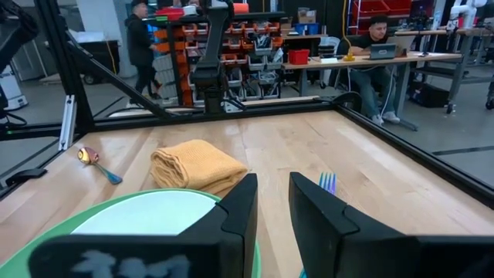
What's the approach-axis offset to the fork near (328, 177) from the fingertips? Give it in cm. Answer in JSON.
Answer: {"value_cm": 24.9}
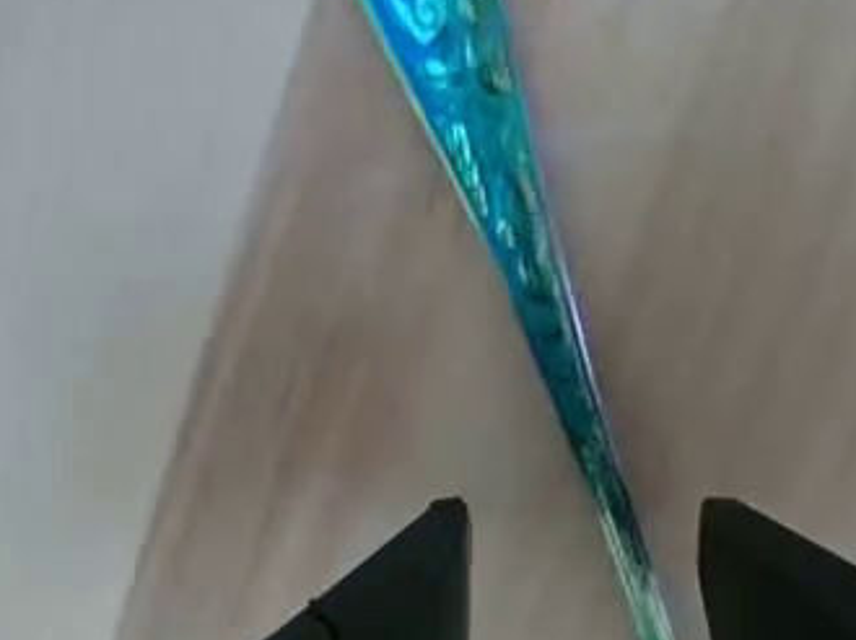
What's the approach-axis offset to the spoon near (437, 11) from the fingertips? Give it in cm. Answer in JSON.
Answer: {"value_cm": 1.2}
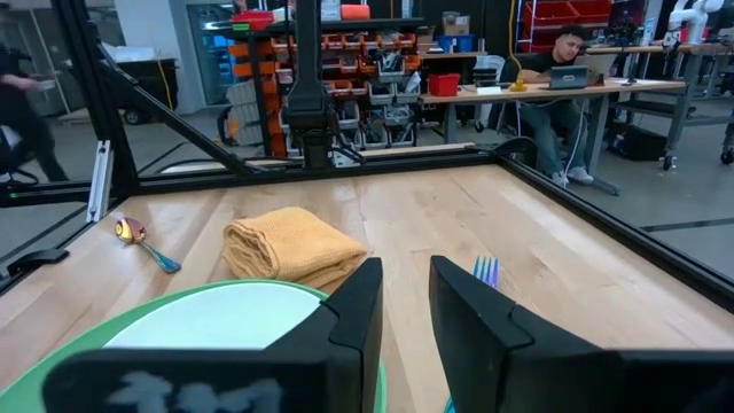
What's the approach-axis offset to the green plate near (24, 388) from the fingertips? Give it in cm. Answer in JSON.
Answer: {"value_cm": 9.0}
